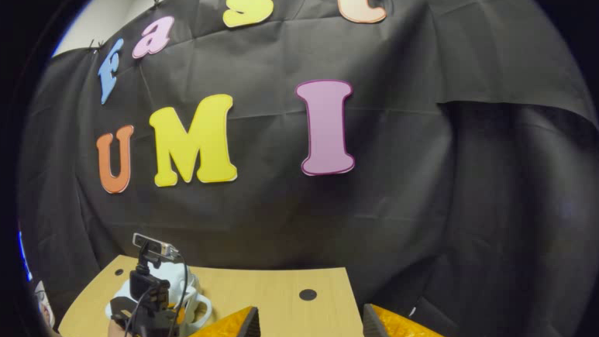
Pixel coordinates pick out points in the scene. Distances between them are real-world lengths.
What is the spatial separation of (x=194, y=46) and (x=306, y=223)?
0.838 metres

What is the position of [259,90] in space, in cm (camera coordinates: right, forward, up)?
(-12.5, 78.4, 29.1)

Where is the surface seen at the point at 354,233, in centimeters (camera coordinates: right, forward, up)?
(19.1, 83.6, -24.9)

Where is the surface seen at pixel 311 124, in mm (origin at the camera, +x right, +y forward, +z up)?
(38, 786, 159)

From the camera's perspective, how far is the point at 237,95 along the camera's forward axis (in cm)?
78.9

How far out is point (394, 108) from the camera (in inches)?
30.96

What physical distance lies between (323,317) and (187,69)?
3.361 ft

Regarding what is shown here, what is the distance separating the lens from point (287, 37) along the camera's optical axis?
29.81 inches

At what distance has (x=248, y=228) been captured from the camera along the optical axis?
846 mm

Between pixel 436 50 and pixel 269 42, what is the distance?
1.898 feet

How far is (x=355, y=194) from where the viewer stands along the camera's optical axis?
2.692 ft

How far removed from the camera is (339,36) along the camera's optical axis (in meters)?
0.752

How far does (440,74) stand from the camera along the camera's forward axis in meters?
0.758

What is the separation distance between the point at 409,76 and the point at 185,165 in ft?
2.737

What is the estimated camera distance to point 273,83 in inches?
30.70

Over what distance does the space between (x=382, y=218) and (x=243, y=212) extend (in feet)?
1.558

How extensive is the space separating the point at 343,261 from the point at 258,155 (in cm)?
51.7

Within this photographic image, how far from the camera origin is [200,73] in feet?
2.572
